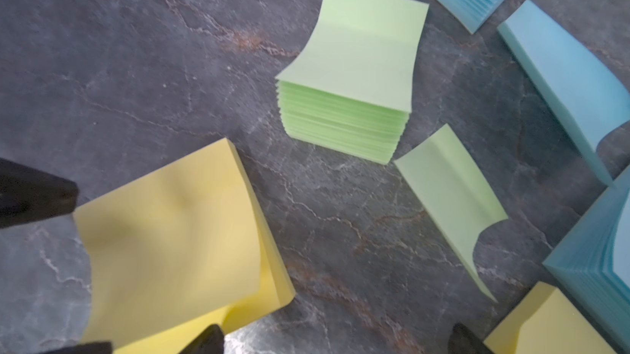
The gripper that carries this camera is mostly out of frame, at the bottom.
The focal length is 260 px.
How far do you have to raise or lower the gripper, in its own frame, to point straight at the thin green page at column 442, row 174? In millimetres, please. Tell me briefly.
The gripper should go 39 mm up.
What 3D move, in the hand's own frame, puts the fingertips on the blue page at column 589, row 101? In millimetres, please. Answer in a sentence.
It's 124 mm right, 70 mm up and 70 mm forward in the gripper's frame.
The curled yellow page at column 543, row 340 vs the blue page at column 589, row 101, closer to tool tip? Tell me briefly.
That's the curled yellow page.
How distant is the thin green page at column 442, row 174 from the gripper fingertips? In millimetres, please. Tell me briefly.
Distance is 88 mm.
